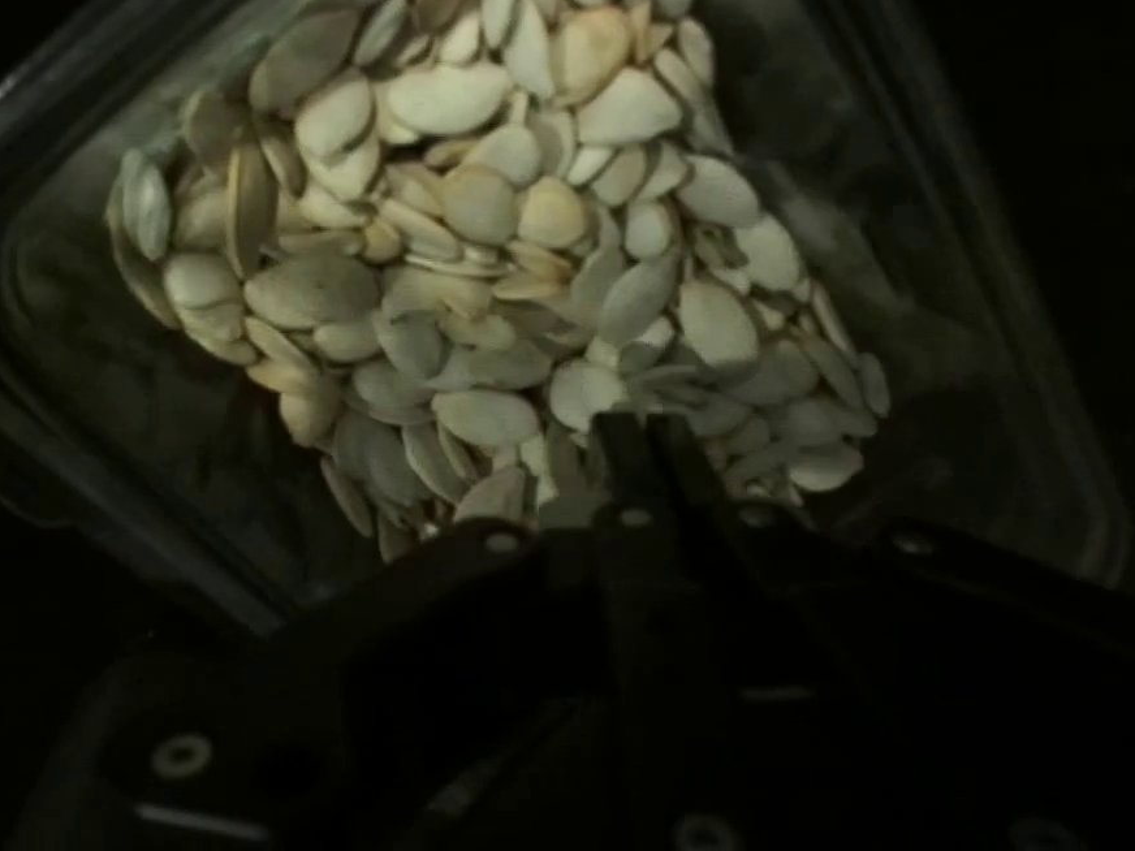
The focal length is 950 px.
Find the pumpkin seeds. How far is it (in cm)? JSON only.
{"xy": [506, 240], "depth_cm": 17.1}
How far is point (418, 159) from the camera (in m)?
0.161
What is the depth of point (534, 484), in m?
0.195
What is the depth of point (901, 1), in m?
0.118
